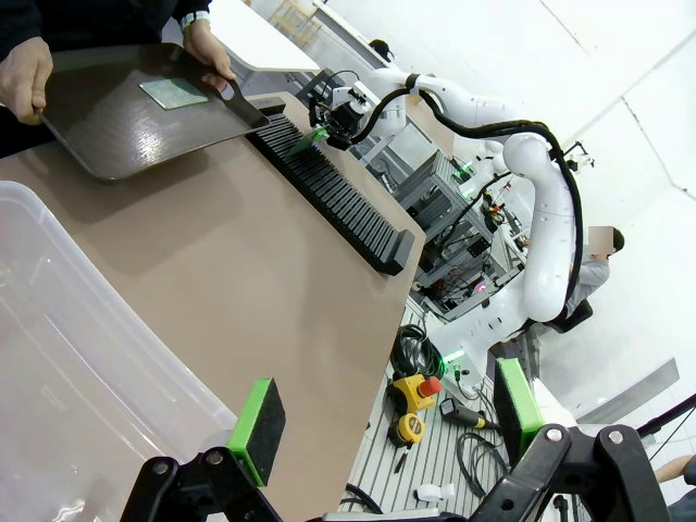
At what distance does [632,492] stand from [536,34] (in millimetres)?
4046

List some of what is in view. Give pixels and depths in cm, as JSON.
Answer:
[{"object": "box", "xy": [65, 359], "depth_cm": 30.0}]

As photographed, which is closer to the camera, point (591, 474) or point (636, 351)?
point (591, 474)

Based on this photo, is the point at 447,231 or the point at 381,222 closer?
the point at 381,222

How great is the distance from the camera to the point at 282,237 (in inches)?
26.05

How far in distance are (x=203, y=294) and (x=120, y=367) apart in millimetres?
178

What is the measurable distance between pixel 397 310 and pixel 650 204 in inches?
158.62

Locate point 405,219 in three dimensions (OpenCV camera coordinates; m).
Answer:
(0.160, -0.134, 1.091)

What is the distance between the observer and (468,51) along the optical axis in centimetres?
322.9

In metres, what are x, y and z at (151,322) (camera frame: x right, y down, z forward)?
(-0.215, 0.061, 0.394)

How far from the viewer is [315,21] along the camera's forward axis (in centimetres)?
321.0

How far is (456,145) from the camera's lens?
349.2 centimetres

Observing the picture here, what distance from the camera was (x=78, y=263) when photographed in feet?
0.879

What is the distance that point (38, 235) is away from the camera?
0.267m

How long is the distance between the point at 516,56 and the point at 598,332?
2.634 meters

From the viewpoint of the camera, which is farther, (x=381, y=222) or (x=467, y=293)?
(x=467, y=293)

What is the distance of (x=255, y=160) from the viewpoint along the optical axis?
0.752 meters

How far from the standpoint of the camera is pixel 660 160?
3037 mm
